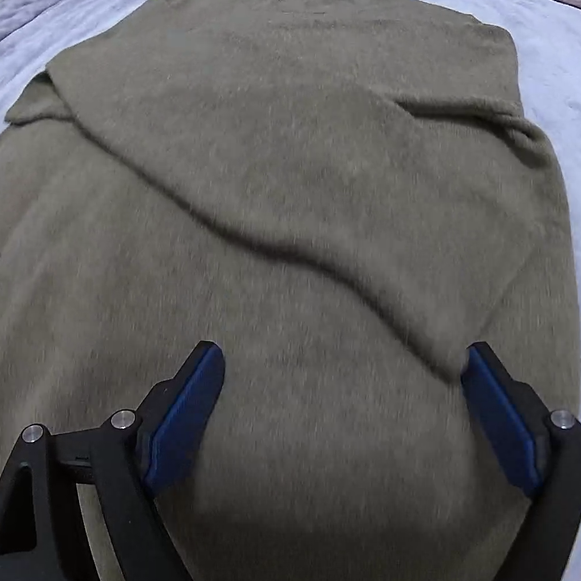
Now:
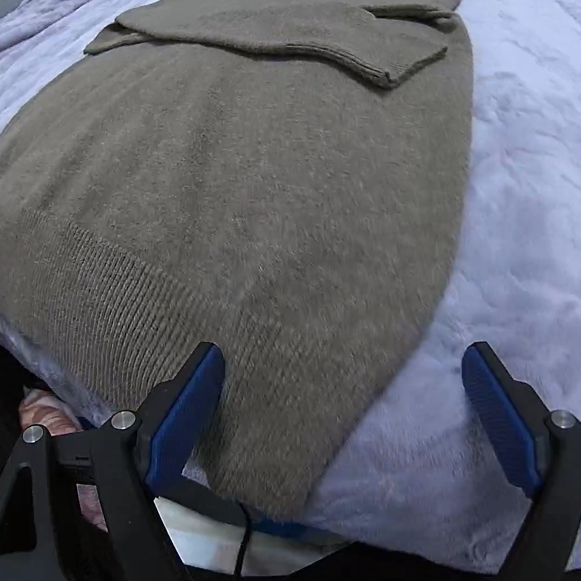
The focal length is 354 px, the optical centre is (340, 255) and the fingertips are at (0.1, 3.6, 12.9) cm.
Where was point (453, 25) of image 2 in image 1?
[541, 157]
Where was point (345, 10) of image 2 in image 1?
[373, 109]
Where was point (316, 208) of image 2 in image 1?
out of view
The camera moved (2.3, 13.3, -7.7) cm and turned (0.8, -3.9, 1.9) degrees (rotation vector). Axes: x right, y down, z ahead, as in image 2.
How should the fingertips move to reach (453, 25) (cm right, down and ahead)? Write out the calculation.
Match in image 1: (541, 157)
Lens distortion: too large to triangulate
Depth by eye ≈ 23.0 cm
Right of the camera ≈ 9.1 cm
Down from the camera ≈ -18.5 cm
Offset = (right, down, depth) - fingertips = (9.1, -18.5, 23.0) - (0.1, 3.6, 12.9) = (9.0, -22.1, 10.1) cm
Would closing now pinch that exact spot? no
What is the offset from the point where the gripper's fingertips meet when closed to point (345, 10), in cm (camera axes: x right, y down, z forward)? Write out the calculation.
Match in image 1: (373, 109)
Lens distortion: too large to triangulate
Depth by eye ≈ 24.4 cm
Right of the camera ≈ 0.4 cm
Down from the camera ≈ -20.5 cm
Offset = (right, down, depth) - fingertips = (0.4, -20.5, 24.4) - (0.1, 3.6, 12.9) = (0.3, -24.1, 11.5) cm
Would closing now pinch that exact spot? no
